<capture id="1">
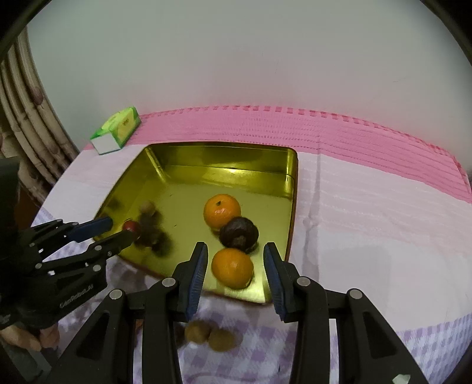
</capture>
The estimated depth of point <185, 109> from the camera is 17.2 inches.
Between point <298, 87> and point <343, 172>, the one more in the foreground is point <343, 172>.
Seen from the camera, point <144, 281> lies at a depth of 7.1 inches.
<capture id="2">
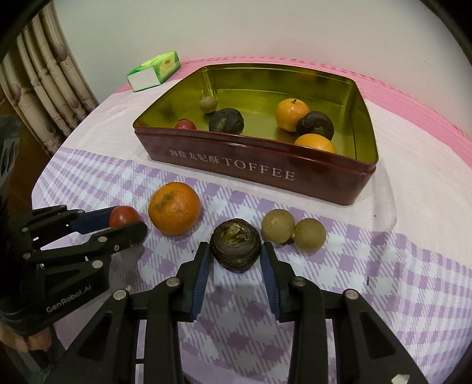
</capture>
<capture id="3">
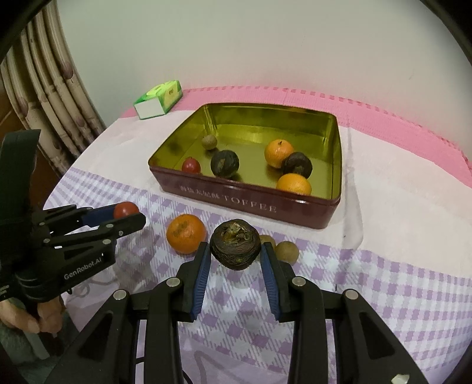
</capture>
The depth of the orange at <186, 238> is 6.7 inches.
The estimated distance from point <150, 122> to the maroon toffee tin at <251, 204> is 15.6 inches.
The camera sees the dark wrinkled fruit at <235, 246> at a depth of 4.4 inches.
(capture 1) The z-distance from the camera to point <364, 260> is 6.1 inches.
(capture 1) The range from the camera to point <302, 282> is 2.9 inches.
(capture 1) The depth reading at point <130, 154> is 13.9 inches.
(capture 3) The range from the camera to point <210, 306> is 6.0 inches.
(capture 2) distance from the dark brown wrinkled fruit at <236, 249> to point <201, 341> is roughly 2.9 inches
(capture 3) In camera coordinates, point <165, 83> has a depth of 17.3 inches.
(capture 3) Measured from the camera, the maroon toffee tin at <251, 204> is 7.5 inches away.
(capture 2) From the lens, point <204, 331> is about 4.0 inches away.
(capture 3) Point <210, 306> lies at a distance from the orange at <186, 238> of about 2.8 inches.
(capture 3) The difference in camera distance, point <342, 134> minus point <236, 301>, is 4.6 inches.
